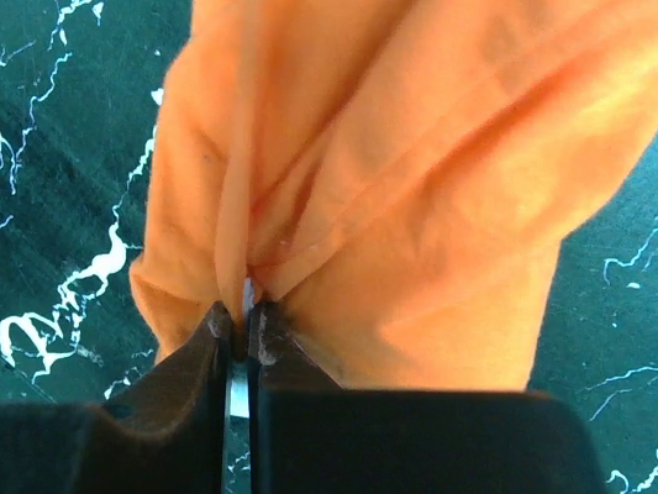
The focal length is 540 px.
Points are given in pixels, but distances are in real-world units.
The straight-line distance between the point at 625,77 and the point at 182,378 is 0.096 m.
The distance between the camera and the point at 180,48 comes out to 0.132 m.
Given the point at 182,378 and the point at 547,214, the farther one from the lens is the point at 547,214.
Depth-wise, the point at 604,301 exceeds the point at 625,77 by 0.033 m.
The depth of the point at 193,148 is 0.127 m.
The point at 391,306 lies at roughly 0.126 m from the camera.
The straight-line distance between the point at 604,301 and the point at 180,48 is 0.122 m.
